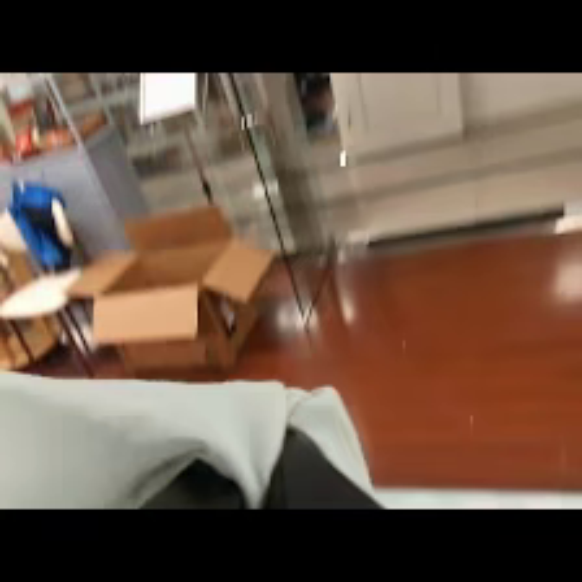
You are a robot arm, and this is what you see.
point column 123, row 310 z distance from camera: 2.17 m
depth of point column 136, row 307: 2.16 m
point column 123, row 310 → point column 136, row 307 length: 0.05 m
